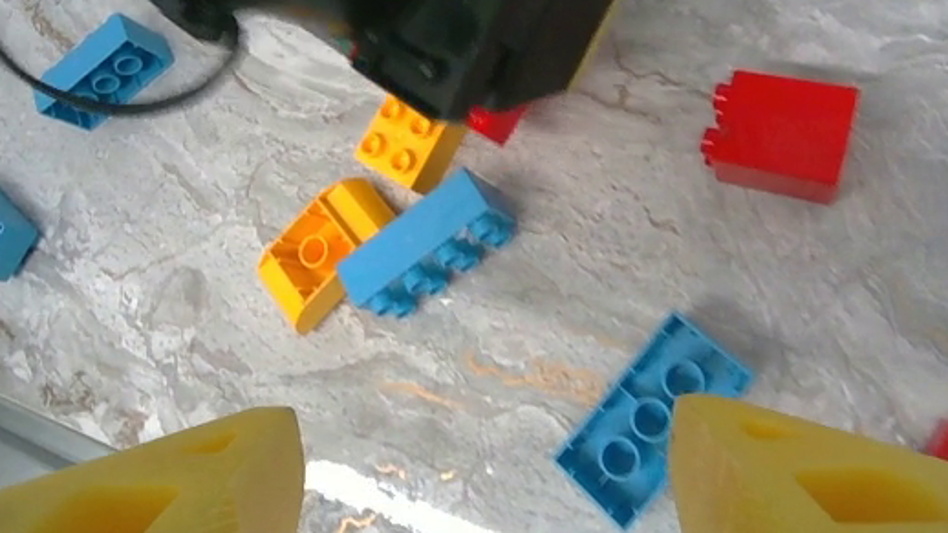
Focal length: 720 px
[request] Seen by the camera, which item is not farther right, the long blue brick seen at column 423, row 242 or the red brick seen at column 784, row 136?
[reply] The long blue brick.
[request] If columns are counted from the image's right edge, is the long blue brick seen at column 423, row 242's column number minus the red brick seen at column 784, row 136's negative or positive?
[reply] Positive.
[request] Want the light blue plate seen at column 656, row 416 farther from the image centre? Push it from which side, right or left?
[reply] Left.
